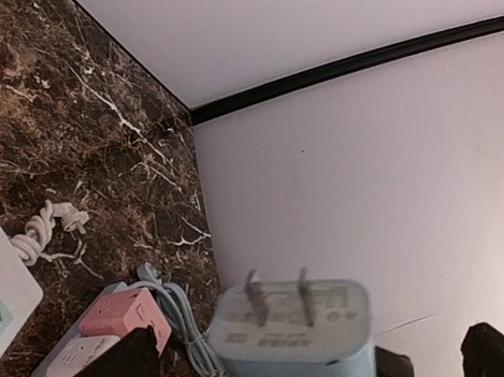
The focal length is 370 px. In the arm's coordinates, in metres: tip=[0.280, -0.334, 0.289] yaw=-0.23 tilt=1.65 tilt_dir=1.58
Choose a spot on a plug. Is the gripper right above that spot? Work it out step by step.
Plug: at (293, 354)
Spot straight below the gripper: left of the image
Error right in the image: about -0.011 m (as if seen from straight overhead; perspective puts the point's pixel right of the landing spot)
Error up in the image: about -0.013 m
Image right, in the arm's axes = (cos(yaw), sin(yaw)) = (cos(-0.23), sin(-0.23)) = (0.974, -0.228)
Image up, in the arm's axes = (-sin(yaw), cos(yaw)) = (0.228, 0.974)
Move = error right * image right + error up * image up = -0.011 * (0.974, -0.228) + (-0.013) * (0.228, 0.974) = (-0.014, -0.010) m
Goal = tip + move = (0.280, -0.334) + (-0.014, -0.010) = (0.266, -0.344) m
Distance to move = sqrt((-0.014)^2 + (-0.010)^2) = 0.017 m
Lined up (within 0.02 m)? 0.017 < 0.02, so yes
